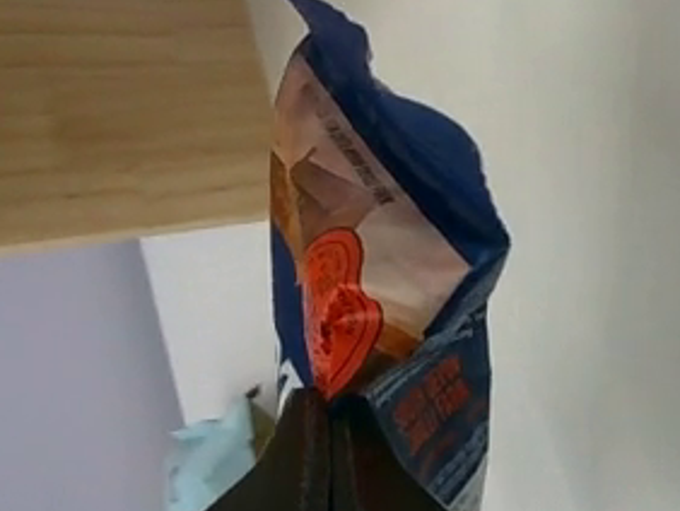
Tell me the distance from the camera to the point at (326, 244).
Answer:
144 millimetres
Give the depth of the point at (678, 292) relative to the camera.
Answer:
293 millimetres
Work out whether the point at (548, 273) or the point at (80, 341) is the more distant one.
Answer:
The point at (80, 341)
